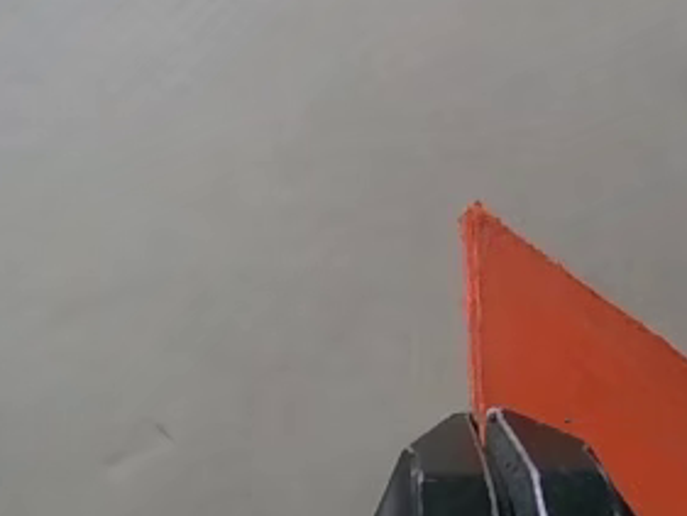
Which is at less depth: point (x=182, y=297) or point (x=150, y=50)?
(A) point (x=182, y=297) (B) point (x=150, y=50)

A

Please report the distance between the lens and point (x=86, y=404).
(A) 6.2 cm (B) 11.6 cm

B

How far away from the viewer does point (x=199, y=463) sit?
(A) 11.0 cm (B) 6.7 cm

A

